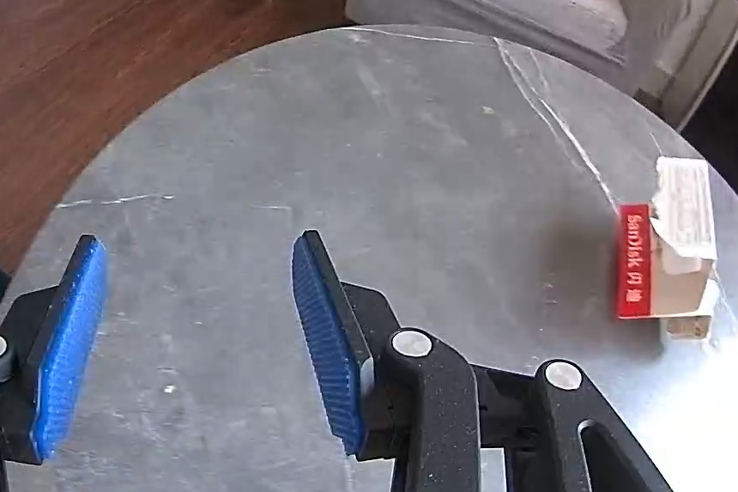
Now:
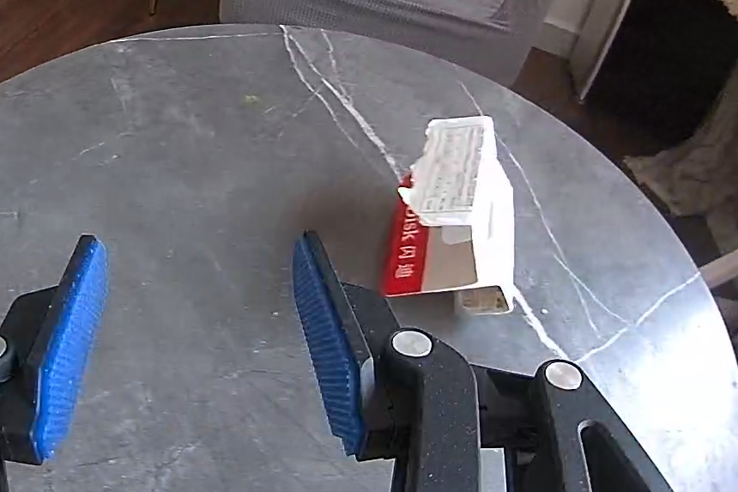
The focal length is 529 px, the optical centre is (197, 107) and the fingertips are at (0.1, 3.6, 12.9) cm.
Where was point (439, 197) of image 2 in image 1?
[684, 231]
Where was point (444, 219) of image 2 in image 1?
[695, 251]
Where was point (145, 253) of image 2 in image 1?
[425, 261]
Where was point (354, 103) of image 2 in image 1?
[570, 128]
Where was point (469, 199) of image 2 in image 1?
[708, 235]
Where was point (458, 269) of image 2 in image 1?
[678, 297]
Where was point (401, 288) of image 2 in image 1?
[630, 311]
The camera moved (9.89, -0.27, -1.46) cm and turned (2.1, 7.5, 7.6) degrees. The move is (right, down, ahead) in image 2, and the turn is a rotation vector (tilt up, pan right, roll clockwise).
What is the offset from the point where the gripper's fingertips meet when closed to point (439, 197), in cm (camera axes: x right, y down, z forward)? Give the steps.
In image 1: (684, 231)
Lens distortion: too large to triangulate
Depth by eye ~ 18.8 cm
Right of the camera ~ 9.4 cm
Down from the camera ~ 3.5 cm
Offset = (right, down, depth) - fingertips = (9.4, 3.5, 18.8) - (0.1, 3.6, 12.9) = (9.3, -0.1, 5.9) cm
Between the fingers? no
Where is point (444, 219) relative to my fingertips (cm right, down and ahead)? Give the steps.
In image 1: (695, 251)
Lens distortion: too large to triangulate
Depth by eye ~ 17.6 cm
Right of the camera ~ 9.1 cm
Down from the camera ~ 4.1 cm
Offset = (right, down, depth) - fingertips = (9.1, 4.1, 17.6) - (0.1, 3.6, 12.9) = (9.0, 0.5, 4.7) cm
Between the fingers? no
